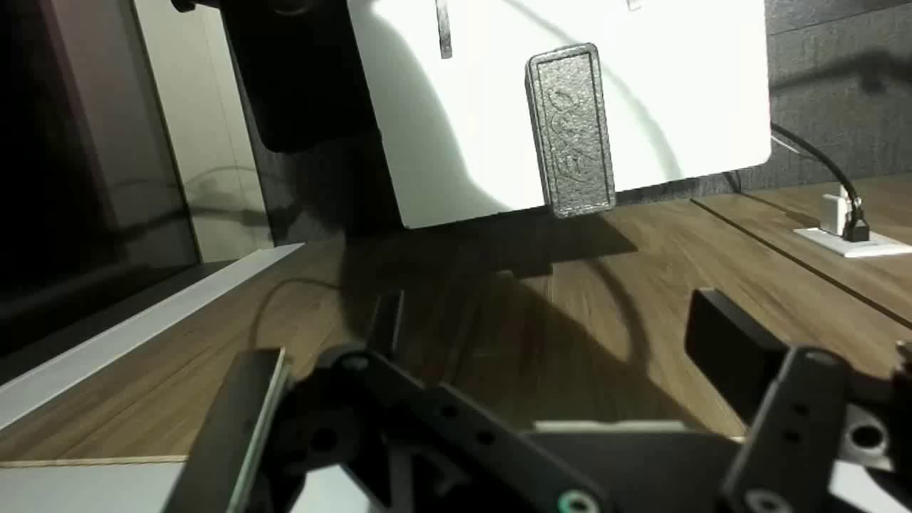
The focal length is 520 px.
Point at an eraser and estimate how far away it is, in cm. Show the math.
Pixel: (571, 132)
Opposite edges: (558, 49), (584, 214)
Apparent size = sqrt((584 - 558)^2 + (214 - 49)^2) = 167 px
True size: about 13.1 cm
Depth = focal length * true size / apparent size = 520 * 13.1 / 167 = 40.8 cm
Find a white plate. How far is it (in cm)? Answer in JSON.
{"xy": [457, 135], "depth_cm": 43.5}
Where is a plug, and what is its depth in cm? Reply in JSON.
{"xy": [858, 231], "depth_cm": 69.8}
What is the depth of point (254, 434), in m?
0.090
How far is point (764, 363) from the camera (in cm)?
12.4
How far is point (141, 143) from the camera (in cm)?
126.3
